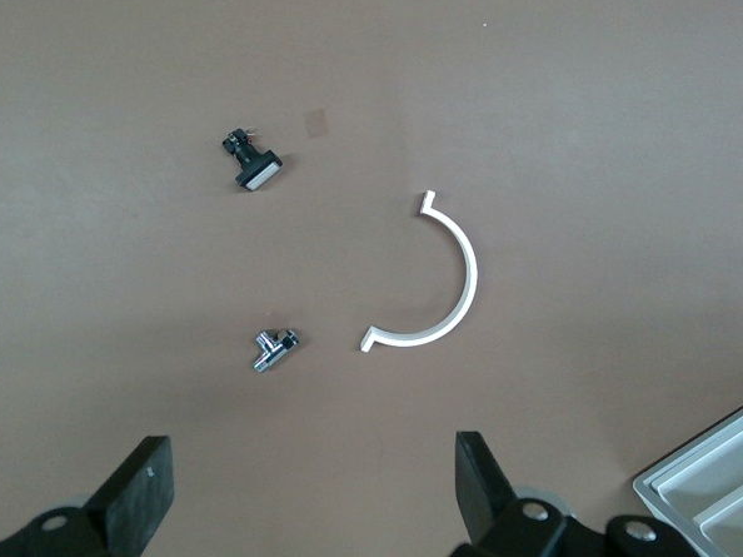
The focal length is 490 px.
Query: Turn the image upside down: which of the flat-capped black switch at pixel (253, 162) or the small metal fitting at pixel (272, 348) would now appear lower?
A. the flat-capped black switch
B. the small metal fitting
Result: A
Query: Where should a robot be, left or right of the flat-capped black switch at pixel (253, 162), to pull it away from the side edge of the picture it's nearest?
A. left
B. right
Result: B
